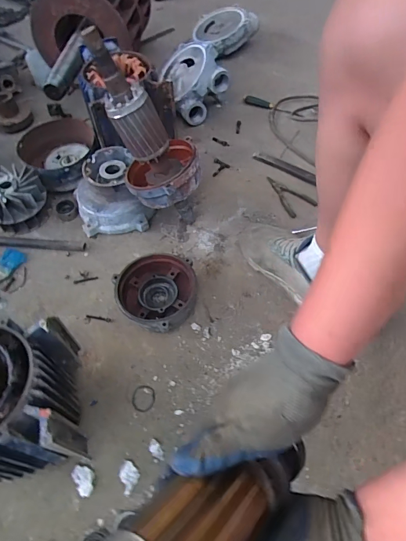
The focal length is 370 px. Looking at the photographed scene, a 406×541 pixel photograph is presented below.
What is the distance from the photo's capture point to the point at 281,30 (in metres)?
1.26

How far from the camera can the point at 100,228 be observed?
845mm

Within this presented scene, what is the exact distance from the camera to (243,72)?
46.34 inches

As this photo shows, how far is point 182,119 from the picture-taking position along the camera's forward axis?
106.6 centimetres

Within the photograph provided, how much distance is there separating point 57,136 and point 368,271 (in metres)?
0.92

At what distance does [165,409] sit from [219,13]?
1.20 m

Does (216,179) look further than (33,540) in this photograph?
Yes

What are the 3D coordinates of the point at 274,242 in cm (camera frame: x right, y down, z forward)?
(14.4, -5.5, 74.0)

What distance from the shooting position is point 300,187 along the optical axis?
906 millimetres

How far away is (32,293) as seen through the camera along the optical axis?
774 millimetres

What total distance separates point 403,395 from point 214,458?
1.738ft

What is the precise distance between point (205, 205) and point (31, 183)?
0.40m

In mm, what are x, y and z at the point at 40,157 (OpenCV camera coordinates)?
(-421, -293, 955)

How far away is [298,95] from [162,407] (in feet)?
3.10

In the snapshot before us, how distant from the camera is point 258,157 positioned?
3.189ft

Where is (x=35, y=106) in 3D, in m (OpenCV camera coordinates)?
(-0.498, -0.488, 1.092)

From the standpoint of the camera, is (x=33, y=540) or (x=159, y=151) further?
(x=159, y=151)

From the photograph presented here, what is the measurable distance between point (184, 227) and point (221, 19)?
781 mm

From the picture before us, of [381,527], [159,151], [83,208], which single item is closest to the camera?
[381,527]

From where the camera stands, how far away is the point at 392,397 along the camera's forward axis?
65.2 centimetres

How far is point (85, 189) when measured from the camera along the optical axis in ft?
2.74

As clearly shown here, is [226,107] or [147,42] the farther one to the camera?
[147,42]

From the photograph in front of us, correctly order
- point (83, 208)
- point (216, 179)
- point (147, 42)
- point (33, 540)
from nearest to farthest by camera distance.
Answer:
1. point (33, 540)
2. point (83, 208)
3. point (216, 179)
4. point (147, 42)
